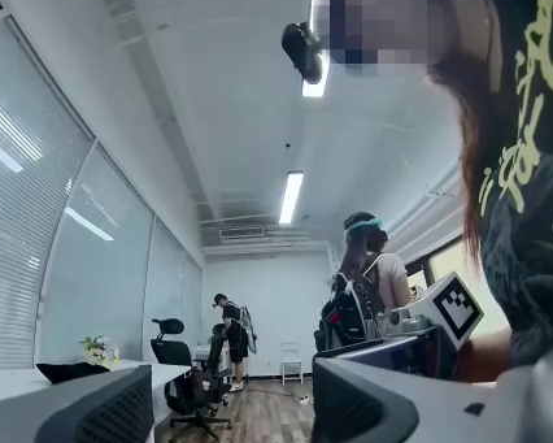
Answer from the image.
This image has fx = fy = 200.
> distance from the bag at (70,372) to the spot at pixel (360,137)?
Straight line: 359.9 cm.
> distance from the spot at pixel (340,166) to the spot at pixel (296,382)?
Straight line: 377.2 cm.
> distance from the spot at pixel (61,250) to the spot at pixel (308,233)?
Straight line: 412.8 cm.
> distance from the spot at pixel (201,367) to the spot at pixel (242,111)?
Straight line: 346.1 cm.
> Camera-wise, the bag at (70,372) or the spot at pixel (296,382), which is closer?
The bag at (70,372) is in front.
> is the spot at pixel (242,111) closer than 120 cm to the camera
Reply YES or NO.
NO
